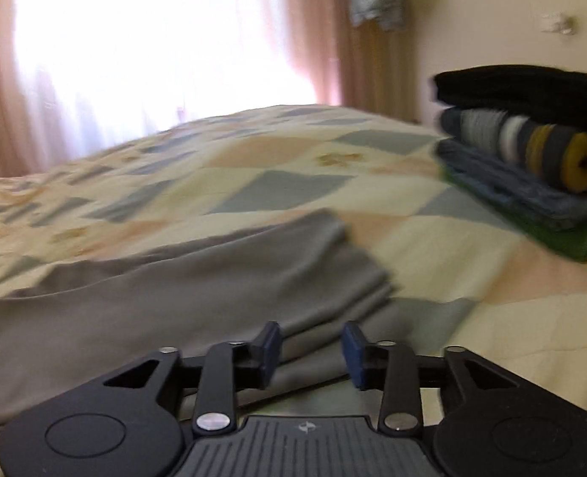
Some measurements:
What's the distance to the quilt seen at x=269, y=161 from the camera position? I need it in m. 0.499 m
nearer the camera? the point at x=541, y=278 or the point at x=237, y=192 the point at x=541, y=278
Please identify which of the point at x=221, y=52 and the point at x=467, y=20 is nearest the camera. the point at x=467, y=20
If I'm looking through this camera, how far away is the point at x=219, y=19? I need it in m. 1.495 m
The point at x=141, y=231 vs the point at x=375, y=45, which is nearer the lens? the point at x=141, y=231
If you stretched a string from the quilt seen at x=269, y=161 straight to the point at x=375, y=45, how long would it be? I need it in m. 1.770 m
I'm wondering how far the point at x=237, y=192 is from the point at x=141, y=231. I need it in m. 0.151 m
